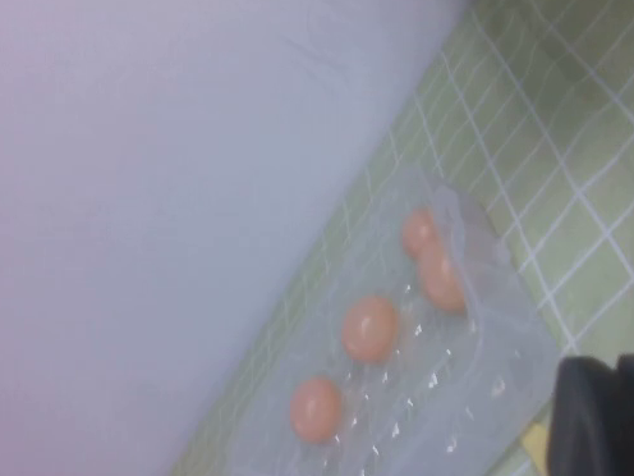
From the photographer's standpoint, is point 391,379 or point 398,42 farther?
point 398,42

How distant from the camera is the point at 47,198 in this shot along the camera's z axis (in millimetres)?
847

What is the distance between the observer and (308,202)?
2.874 feet

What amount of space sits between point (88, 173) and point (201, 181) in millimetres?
119

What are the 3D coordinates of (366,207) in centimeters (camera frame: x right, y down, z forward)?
(5.1, -3.1, 79.8)

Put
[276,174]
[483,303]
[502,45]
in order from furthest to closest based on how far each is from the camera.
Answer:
1. [276,174]
2. [502,45]
3. [483,303]

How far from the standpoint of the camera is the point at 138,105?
793 mm

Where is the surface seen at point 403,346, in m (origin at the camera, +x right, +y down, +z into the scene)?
(0.063, 0.079, 0.564)

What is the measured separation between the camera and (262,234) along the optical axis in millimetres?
896

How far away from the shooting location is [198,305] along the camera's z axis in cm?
95.0

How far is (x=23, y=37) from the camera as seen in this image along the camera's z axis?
0.749m

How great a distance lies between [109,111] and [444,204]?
1.449 ft

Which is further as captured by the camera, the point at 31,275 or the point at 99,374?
the point at 99,374

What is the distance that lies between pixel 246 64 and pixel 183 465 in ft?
1.979

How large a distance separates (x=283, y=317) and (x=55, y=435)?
395 mm

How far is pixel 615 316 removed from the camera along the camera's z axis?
0.388m

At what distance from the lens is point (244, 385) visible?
95.6 centimetres

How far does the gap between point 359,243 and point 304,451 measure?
7.81 inches

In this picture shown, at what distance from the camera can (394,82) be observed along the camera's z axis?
79.7cm

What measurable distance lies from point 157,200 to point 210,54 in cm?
18.0

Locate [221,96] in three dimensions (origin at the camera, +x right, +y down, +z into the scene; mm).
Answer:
(-97, -144, 792)

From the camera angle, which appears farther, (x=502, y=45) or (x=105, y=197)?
(x=105, y=197)

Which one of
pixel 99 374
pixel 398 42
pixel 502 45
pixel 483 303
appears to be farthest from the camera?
pixel 99 374
